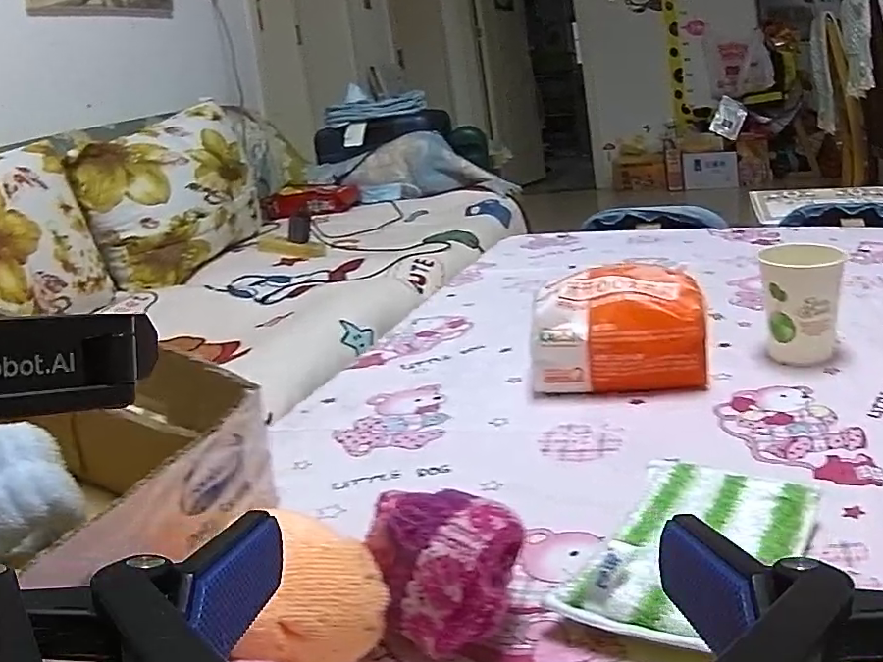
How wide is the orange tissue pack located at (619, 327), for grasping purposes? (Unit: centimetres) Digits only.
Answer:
10.8
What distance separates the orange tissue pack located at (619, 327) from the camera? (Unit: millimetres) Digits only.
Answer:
434
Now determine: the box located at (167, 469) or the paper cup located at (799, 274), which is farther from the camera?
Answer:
paper cup
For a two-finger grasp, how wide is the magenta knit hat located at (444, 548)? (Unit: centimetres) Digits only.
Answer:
4.8
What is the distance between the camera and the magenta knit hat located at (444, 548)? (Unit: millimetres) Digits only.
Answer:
234
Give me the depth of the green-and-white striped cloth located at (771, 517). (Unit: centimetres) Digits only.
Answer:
27.1
